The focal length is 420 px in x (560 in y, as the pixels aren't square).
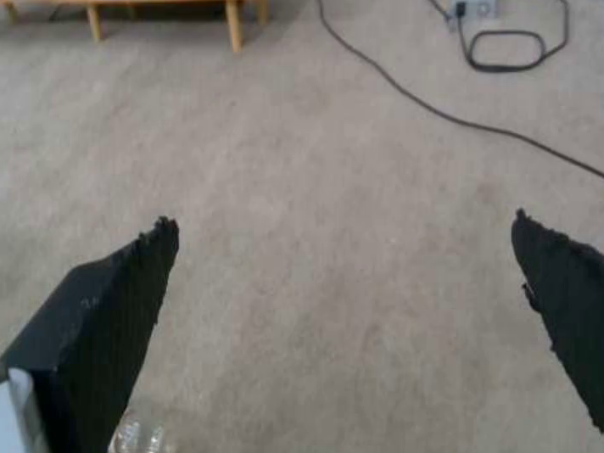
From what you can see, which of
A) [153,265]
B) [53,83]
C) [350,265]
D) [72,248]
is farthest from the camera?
[53,83]

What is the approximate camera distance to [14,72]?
1685mm

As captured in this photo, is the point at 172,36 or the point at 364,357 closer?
the point at 364,357

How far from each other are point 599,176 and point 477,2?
1.995ft

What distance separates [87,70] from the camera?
61.43 inches

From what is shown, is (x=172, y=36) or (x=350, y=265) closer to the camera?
(x=350, y=265)

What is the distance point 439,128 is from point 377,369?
20.17 inches

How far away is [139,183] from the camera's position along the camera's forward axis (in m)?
1.065

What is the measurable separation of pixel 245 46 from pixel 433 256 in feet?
3.114

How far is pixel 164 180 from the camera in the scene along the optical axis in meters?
1.055

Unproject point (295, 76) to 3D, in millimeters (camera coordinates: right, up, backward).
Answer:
(-17, 335, -1232)

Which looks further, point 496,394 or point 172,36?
point 172,36

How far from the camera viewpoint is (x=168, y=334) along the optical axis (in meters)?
0.765

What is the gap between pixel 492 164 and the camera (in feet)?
2.807

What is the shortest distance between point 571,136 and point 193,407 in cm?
85.5

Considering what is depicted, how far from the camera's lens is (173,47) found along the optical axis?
1.540 meters

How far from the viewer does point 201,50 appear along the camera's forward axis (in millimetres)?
1472

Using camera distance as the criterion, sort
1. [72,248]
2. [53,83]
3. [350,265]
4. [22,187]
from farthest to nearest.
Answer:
[53,83] > [22,187] > [72,248] > [350,265]

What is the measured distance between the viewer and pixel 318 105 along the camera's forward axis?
3.664 ft

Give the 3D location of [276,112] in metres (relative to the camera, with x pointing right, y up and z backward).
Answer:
(-0.067, 0.236, -1.139)

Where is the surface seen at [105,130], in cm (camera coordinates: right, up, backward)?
(-59.3, 21.9, -126.7)

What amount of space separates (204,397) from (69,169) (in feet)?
2.544

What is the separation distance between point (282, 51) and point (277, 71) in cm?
10.6
